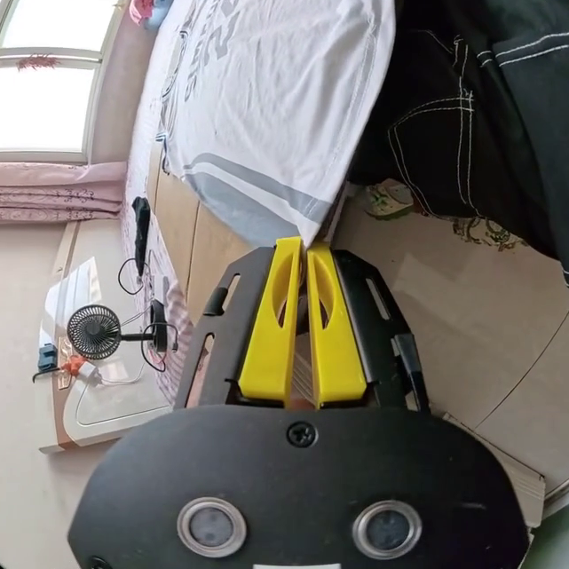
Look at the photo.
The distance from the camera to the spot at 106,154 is 1.628 meters.
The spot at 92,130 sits 1.462 meters from the camera.
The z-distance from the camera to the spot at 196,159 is 0.359 meters.
